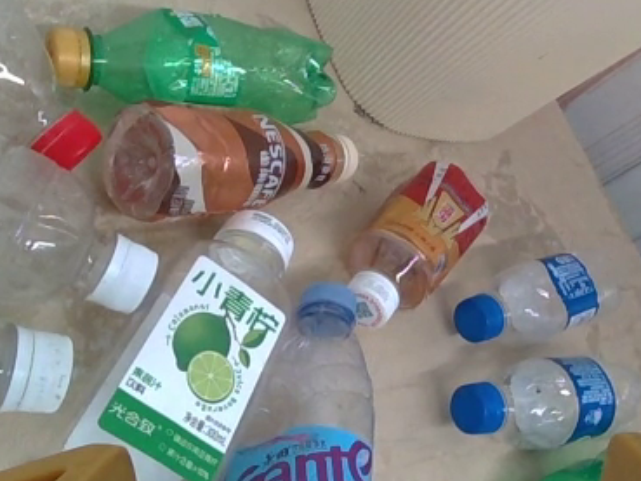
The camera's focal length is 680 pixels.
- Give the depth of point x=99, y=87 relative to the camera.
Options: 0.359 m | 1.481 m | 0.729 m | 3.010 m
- 0.359 m
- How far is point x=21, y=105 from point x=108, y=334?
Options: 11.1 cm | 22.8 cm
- 11.1 cm
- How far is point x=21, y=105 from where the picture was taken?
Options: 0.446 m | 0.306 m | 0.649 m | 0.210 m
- 0.306 m
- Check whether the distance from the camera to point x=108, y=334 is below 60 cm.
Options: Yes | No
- Yes
